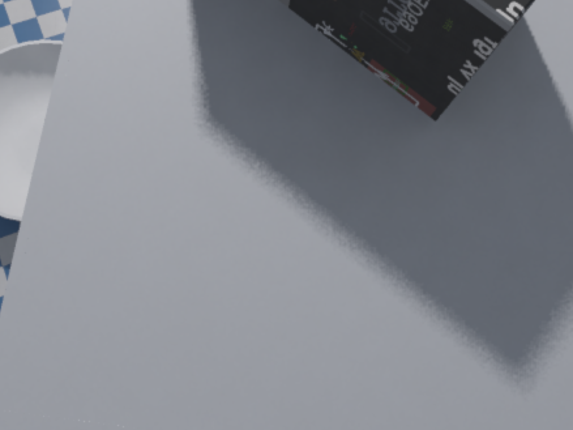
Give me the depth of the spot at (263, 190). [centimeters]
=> ~26.4cm
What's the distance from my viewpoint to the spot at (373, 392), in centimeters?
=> ~24.9cm
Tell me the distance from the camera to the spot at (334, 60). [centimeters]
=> ~28.2cm
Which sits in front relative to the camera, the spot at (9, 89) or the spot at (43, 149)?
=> The spot at (43, 149)
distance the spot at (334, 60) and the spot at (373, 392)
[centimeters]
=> ~13.2cm
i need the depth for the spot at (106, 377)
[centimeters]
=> ~24.0cm
